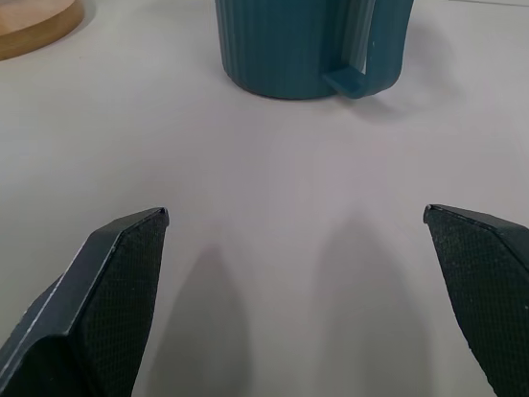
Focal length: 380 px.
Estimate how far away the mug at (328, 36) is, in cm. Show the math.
Physical size ≈ 8.9 cm
Endpoints: (218, 36), (405, 36)
Apparent size = 405 − 218 = 187 px
Depth = focal length × physical size / apparent size = 380 × 8.9 / 187 = 18.1 cm
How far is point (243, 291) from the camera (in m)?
0.119
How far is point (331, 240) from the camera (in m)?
0.132
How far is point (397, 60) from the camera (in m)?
0.162
